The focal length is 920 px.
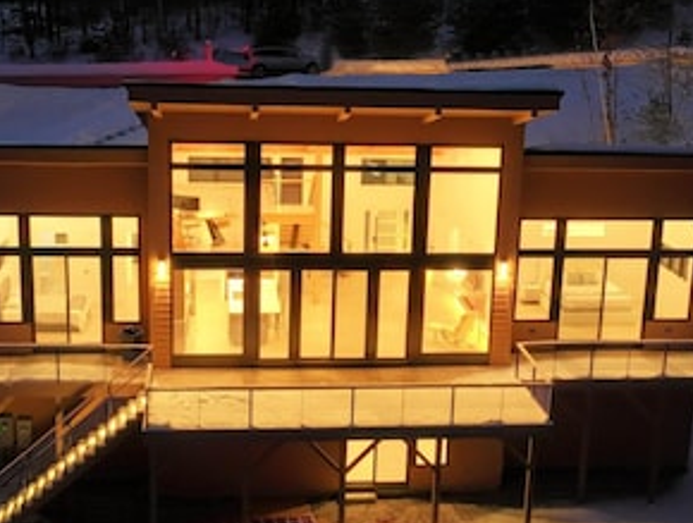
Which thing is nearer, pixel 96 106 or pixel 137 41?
pixel 96 106

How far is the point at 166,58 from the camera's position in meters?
34.6

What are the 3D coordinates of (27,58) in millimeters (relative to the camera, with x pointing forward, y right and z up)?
(34851, -12088, 7689)

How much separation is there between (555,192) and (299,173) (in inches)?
153

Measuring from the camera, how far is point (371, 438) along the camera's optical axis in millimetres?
12275

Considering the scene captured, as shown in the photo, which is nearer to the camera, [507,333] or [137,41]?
[507,333]

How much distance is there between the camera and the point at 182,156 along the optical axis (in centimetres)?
1302

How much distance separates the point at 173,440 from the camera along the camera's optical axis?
1189cm

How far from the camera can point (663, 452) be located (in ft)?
47.8

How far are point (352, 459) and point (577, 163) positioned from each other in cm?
553

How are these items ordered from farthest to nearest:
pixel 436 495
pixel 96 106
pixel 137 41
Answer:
pixel 137 41 > pixel 96 106 > pixel 436 495

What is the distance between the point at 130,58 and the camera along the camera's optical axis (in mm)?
34914

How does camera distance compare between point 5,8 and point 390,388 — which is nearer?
point 390,388

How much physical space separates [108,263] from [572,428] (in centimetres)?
749

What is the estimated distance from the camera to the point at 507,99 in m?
12.8

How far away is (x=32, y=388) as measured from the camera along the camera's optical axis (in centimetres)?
1268

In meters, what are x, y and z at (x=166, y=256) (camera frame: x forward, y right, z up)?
(13.07, -2.56, 0.07)

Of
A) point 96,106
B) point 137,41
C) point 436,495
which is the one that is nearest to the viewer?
point 436,495

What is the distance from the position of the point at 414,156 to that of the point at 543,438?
4611mm

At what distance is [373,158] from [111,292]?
4323 mm

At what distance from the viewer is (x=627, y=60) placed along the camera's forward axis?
30.7 metres

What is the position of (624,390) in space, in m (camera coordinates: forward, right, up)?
(13.99, 4.20, -1.95)

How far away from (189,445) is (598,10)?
25361 mm
